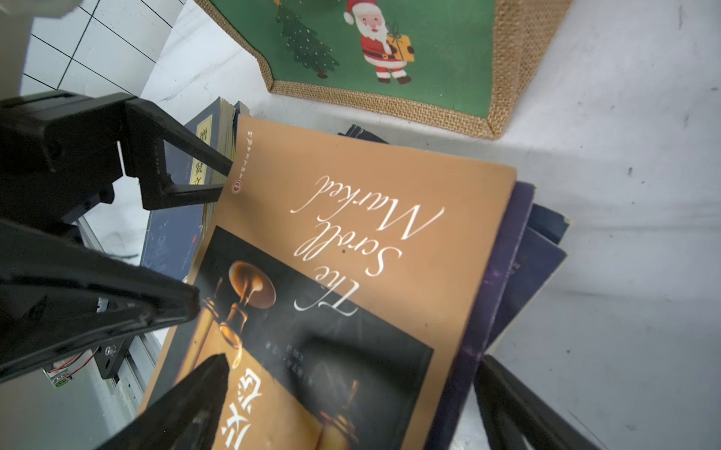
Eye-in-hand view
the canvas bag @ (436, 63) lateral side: right
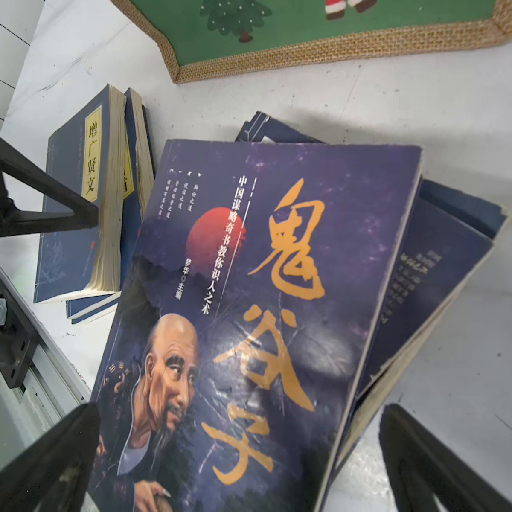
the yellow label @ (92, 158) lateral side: left
